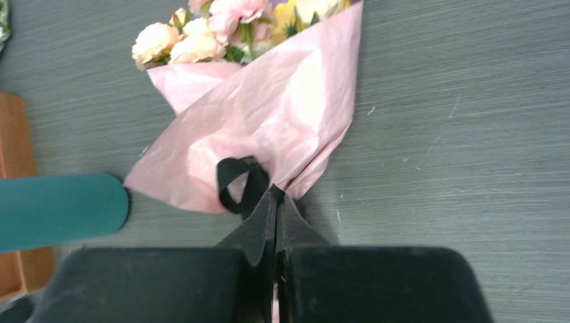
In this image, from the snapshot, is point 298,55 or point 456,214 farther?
point 456,214

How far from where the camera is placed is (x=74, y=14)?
511 millimetres

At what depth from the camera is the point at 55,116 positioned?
0.511 metres

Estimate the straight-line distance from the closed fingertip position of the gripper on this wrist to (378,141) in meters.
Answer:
0.243

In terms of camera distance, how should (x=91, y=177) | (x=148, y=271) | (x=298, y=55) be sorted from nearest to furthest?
(x=148, y=271) < (x=298, y=55) < (x=91, y=177)

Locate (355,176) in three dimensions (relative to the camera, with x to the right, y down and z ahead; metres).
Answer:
(0.091, 0.014, 0.360)

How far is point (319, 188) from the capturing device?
371 mm

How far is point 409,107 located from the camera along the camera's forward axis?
347 mm

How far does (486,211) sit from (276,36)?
0.308 m

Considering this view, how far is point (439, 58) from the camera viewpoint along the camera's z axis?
340 millimetres

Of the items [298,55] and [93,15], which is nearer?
[298,55]

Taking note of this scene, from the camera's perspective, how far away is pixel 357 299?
3.1 cm

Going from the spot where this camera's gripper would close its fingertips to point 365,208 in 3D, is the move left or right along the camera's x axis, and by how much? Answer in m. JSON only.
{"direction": "right", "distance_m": 0.106}

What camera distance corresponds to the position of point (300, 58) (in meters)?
0.252

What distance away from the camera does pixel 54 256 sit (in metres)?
0.493

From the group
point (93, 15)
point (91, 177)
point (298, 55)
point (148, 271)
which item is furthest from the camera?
point (93, 15)

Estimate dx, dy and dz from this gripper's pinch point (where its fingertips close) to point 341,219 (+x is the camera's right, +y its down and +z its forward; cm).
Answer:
(7.8, 5.0, 21.2)

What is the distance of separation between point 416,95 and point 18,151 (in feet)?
2.093

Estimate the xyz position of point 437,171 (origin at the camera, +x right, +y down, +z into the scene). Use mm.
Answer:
(180, 7, 335)

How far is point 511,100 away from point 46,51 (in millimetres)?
728

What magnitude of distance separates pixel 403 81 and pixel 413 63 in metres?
0.024

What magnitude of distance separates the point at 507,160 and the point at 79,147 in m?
0.618

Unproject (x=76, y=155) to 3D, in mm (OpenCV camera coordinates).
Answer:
(-350, -16, 492)

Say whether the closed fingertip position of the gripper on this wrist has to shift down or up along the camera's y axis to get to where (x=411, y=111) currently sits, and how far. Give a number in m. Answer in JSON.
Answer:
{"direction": "up", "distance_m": 0.082}

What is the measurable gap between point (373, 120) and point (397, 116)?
0.028 metres

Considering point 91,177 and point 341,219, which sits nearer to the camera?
point 341,219

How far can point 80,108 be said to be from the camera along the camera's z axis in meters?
0.495
